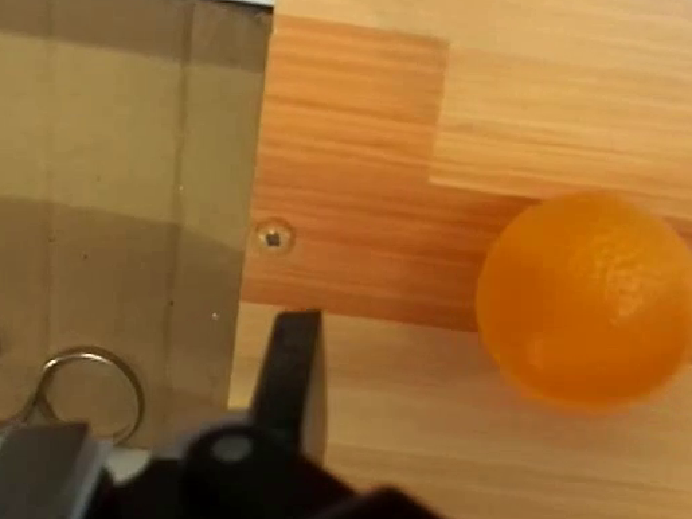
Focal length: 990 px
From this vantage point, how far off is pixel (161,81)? 30.6cm
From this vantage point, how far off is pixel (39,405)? 33.2cm
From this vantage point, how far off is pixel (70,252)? 32.0cm
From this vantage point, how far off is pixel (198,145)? 31.0cm
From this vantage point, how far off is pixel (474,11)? 20.3cm
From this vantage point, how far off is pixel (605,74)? 20.4cm
